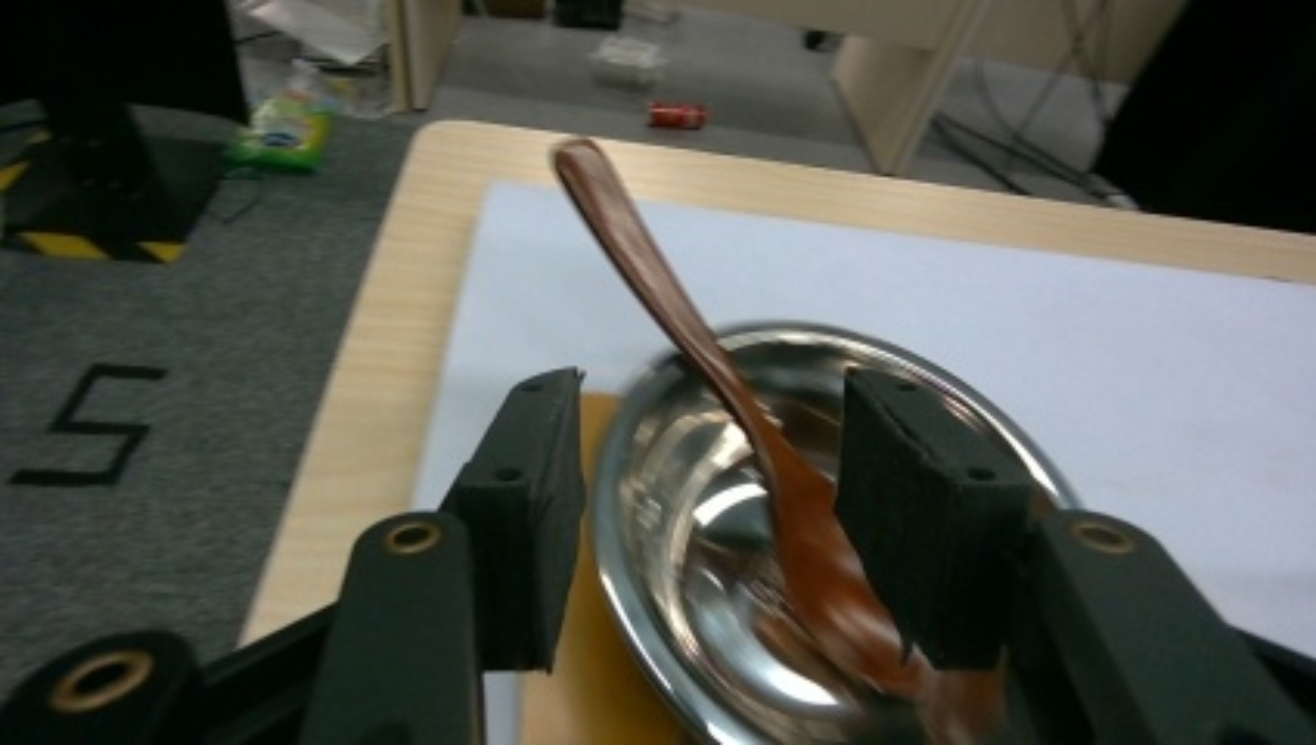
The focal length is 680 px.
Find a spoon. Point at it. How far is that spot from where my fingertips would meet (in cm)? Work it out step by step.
Where the fingertips would meet: at (713, 418), depth: about 11.4 cm
Spoon: at (839, 609), depth: about 18.0 cm
Ahead = object depth - fingertip depth = 18.0 - 11.4 = 6.6 cm
Right of the fingertips: about 4.0 cm
Down from the fingertips: about 5.6 cm
Straight-line distance = sqrt(ahead^2 + right^2 + down^2) = sqrt(6.6^2 + 4.0^2 + 5.6^2) = 9.5 cm
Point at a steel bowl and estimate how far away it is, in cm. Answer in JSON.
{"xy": [709, 550], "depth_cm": 20.1}
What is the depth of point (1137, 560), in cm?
6.3
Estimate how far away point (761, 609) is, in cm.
19.1
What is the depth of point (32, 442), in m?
0.87
